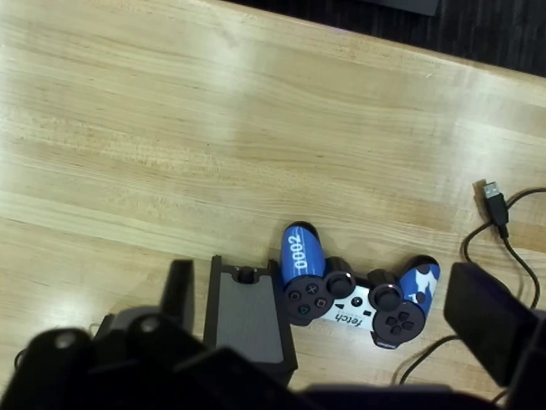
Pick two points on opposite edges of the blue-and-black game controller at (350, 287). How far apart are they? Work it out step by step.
Real span ≈ 14.3 cm
Edges: (280, 268), (429, 309)
Span in pixels = sqrt((429 - 280)^2 + (309 - 268)^2) = 155 px
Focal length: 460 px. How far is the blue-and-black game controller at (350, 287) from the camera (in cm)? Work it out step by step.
Distance = focal length * real span / span in pixels = 460 * 14.3 / 155 = 42.4 cm
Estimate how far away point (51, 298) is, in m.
0.477
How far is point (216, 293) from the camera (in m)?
0.388
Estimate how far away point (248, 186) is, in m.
0.446
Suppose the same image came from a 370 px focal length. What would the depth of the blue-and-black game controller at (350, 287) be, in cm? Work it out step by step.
Distance = focal length * real span / span in pixels = 370 * 14.3 / 155 = 34.1 cm
